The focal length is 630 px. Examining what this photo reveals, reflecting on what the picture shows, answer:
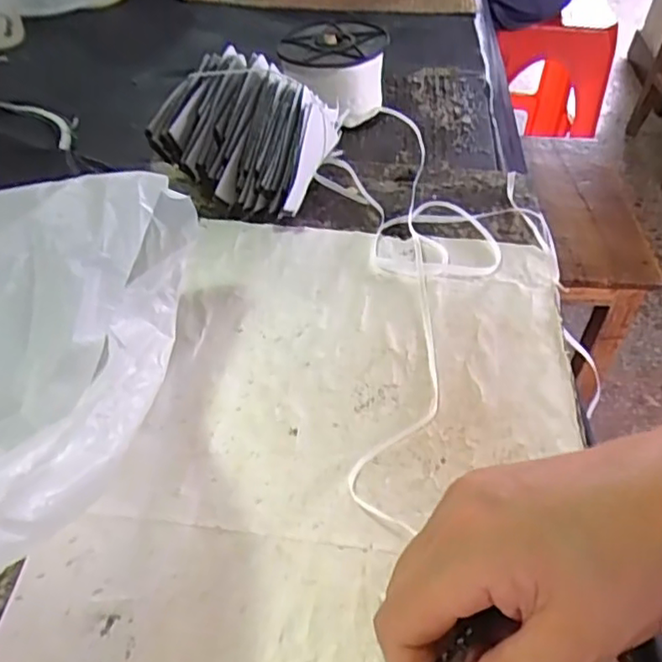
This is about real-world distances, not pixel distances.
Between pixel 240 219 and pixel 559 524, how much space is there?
0.306m

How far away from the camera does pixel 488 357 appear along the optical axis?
14.33 inches

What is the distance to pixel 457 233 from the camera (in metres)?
0.444

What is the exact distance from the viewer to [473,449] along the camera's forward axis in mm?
319

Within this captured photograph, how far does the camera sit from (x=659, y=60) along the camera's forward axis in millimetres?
1897

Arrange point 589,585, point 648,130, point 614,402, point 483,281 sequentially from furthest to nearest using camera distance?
point 648,130 > point 614,402 > point 483,281 > point 589,585

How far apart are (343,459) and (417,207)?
0.707ft

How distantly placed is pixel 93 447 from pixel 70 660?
3.88 inches

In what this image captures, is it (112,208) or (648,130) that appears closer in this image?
(112,208)

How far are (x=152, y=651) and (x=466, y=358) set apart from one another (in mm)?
216

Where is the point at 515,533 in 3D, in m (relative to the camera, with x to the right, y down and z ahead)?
(0.059, 0.065, 0.204)

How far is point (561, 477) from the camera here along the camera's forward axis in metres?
0.227

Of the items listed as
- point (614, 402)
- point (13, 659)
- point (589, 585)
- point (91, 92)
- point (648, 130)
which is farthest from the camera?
point (648, 130)

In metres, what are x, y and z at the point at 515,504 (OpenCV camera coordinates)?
(0.063, 0.059, 0.215)

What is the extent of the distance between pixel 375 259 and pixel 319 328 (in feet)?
0.227

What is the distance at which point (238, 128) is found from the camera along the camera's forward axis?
1.388 ft

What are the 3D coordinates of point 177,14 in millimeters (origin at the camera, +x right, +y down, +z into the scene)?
(-186, -383, 768)

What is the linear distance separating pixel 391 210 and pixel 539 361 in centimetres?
15.8

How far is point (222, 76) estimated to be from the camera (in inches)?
17.00

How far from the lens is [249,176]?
42.0 cm

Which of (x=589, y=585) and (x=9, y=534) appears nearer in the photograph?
(x=9, y=534)

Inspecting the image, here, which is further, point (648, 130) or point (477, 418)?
point (648, 130)

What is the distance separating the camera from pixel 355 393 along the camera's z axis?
1.122 feet
